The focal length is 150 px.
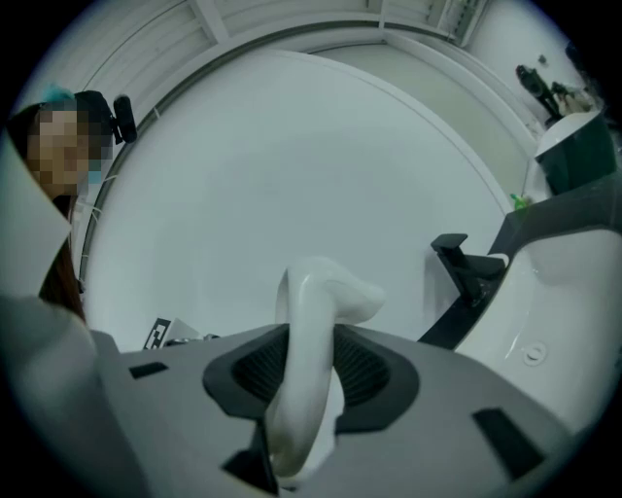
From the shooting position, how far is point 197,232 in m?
0.369

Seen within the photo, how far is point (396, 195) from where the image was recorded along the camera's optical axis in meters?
0.326

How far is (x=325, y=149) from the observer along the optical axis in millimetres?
358

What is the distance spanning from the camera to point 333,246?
330 millimetres

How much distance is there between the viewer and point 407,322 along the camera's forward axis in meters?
0.291

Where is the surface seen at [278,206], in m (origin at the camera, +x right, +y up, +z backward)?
(-0.083, 0.104, -0.352)

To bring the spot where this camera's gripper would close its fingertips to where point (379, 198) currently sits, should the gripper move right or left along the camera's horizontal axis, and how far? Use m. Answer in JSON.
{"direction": "right", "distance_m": 0.173}

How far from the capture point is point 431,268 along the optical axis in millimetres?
297

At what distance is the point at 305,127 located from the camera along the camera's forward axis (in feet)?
1.225

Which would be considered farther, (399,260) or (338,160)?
(338,160)

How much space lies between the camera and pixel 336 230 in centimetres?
33.3

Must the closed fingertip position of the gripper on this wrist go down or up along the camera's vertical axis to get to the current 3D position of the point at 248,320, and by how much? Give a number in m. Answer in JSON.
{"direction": "down", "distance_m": 0.128}

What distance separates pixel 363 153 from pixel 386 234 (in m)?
0.232

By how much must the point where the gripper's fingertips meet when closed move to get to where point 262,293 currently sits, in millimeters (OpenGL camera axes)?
(-110, -54, -227)

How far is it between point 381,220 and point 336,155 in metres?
0.211

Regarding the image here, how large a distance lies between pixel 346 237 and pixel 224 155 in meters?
0.464

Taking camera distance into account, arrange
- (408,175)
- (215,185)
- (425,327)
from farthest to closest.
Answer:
(215,185), (408,175), (425,327)

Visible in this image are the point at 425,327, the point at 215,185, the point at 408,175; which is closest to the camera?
the point at 425,327

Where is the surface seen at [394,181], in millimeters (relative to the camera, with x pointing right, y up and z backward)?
(212, 174, -330)

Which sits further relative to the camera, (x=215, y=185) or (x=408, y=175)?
(x=215, y=185)

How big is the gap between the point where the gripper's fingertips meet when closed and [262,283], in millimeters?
255

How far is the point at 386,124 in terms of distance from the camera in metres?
0.349

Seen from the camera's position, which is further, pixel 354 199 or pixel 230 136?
pixel 230 136

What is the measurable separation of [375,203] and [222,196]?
41.7 cm

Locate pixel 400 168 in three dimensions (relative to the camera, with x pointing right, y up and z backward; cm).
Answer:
(24.0, 21.5, -33.1)

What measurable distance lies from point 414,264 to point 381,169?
0.829ft

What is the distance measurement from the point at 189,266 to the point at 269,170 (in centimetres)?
36.8
